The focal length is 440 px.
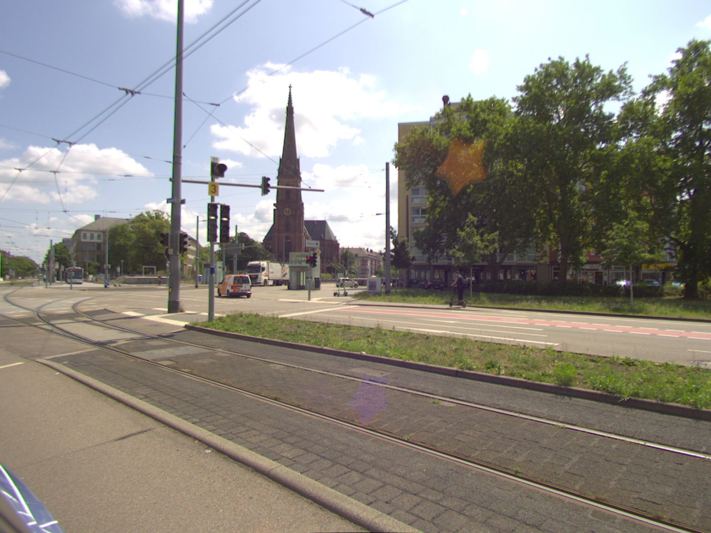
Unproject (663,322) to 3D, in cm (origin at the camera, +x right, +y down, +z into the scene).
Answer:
(1207, 213, 1712)

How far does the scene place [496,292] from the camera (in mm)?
43515

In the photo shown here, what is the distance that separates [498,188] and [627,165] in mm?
9484

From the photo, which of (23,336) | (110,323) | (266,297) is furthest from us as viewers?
(266,297)

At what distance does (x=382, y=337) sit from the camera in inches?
406

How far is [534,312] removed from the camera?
21720mm

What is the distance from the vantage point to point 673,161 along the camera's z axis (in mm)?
28140

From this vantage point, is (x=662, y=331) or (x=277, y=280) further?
(x=277, y=280)

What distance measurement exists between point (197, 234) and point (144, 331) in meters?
46.7

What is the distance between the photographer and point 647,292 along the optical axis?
36180 mm

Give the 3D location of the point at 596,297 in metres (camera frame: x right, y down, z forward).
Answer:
(20.17, 2.50, 36.77)

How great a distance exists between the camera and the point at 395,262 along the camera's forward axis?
129 ft

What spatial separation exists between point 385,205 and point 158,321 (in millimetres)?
21550

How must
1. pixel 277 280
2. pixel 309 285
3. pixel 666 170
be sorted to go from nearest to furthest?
pixel 666 170 < pixel 309 285 < pixel 277 280

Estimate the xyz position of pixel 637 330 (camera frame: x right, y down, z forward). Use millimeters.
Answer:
(8850, 1952, 13739)

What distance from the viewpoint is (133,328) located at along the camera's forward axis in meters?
14.1

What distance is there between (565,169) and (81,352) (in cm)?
3172

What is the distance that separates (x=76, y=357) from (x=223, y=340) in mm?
3000

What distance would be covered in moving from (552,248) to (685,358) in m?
43.7

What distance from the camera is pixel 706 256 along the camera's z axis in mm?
30289

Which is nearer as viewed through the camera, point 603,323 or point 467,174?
point 603,323

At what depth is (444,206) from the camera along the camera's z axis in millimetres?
47427
